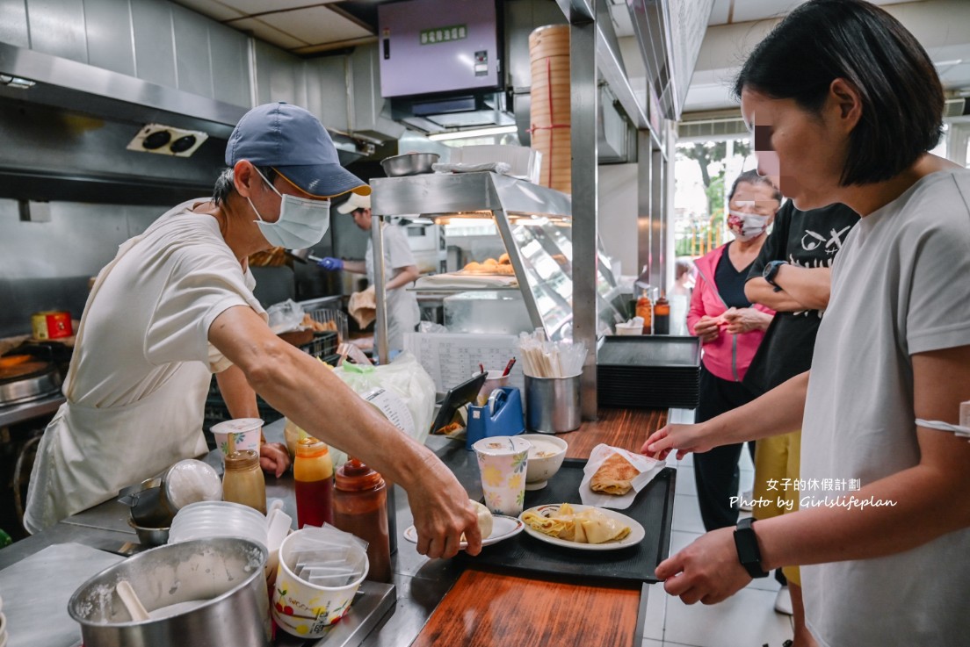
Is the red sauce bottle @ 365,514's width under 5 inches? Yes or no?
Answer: yes
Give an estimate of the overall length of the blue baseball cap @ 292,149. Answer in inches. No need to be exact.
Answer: 12 inches
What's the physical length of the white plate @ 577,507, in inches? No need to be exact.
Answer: 8 inches
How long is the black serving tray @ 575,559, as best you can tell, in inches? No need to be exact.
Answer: 16 inches
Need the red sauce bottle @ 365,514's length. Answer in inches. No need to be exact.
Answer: 7 inches
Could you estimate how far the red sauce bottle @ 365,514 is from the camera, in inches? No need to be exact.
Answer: 40 inches
